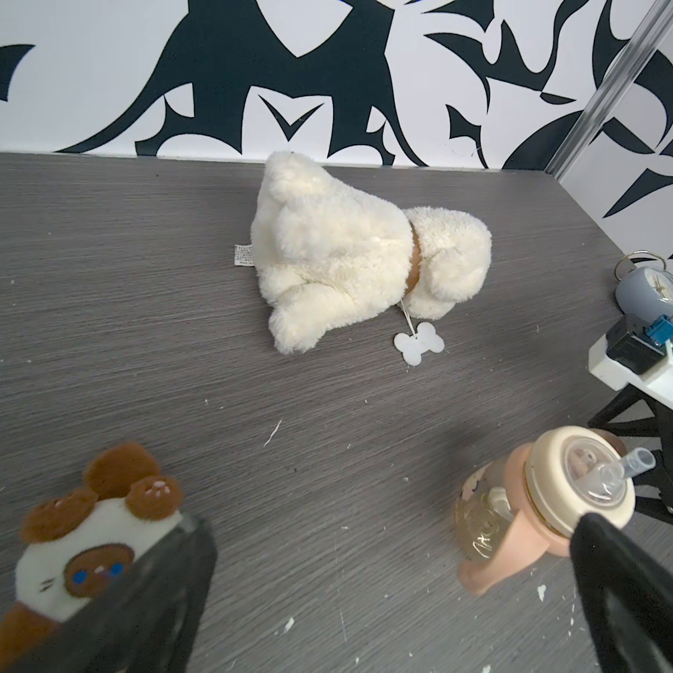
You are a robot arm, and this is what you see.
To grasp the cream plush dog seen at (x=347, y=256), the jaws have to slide left.
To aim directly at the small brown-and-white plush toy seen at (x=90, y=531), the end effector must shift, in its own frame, down.
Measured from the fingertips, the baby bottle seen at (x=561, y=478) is 15.2 cm away.
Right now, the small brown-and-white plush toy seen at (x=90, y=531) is 19.2 cm from the gripper tips.
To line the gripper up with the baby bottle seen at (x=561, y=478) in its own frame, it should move 9.7 cm to the right and 7.9 cm down.
